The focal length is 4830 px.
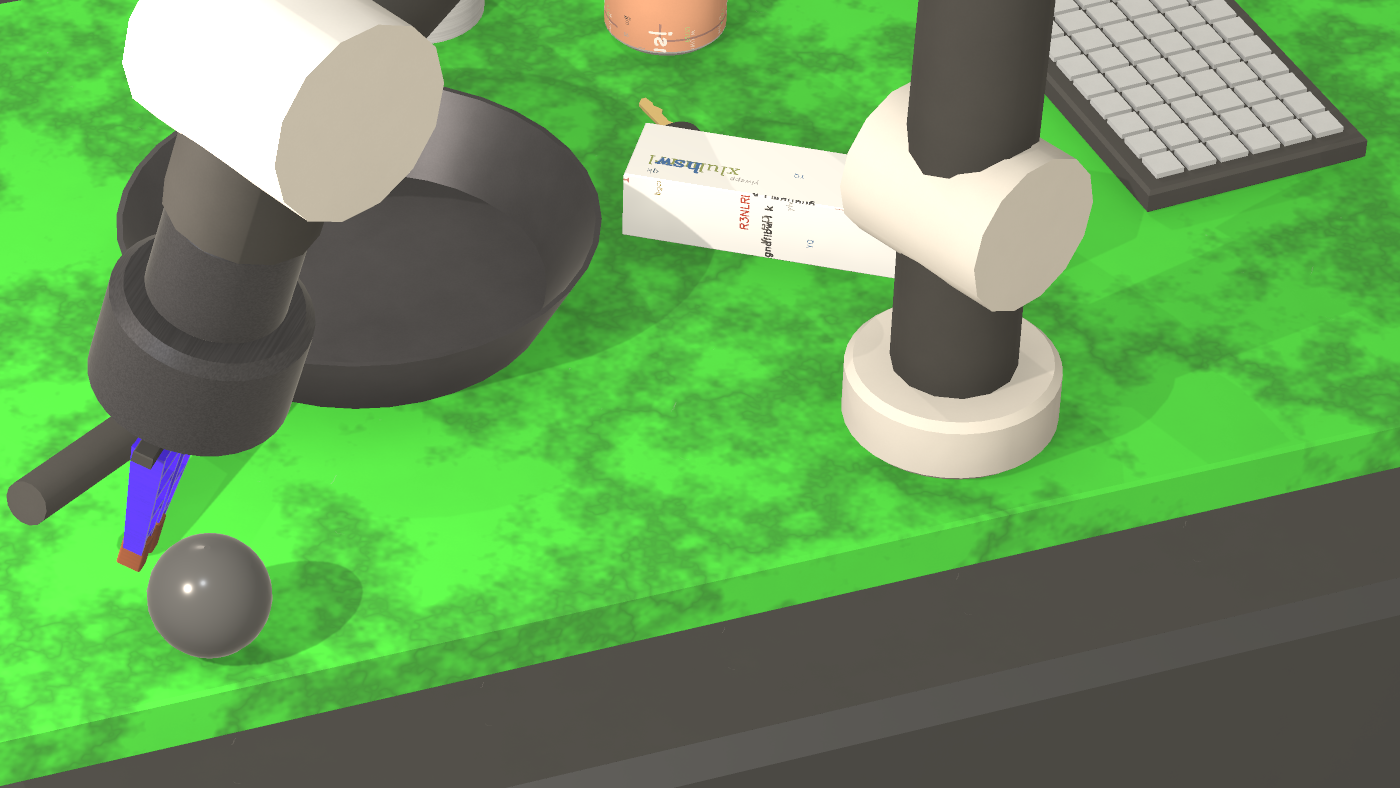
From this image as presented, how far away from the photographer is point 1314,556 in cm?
321.5

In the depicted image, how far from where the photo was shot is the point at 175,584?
2168 millimetres

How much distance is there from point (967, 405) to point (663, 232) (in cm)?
22.7

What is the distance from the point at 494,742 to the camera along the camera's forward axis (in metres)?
3.050

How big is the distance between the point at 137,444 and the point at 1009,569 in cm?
138.9

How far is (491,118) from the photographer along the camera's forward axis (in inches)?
97.33

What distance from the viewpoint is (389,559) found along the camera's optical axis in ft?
7.412

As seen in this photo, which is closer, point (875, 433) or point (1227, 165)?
point (875, 433)

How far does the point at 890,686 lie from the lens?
3102 millimetres

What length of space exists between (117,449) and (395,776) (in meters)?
0.831

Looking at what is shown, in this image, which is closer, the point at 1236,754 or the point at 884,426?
the point at 1236,754

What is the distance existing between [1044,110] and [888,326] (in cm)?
25.5

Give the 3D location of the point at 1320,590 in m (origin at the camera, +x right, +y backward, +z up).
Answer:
(0.409, -3.188, -0.130)

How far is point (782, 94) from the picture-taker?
2565 millimetres

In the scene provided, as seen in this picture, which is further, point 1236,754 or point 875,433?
point 875,433

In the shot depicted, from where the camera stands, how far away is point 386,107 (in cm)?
176.2

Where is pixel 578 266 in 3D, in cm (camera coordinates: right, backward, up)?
(-6.0, -237.8, 6.3)

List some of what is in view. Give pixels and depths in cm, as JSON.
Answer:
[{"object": "ball", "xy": [209, 595], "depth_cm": 216.4}]
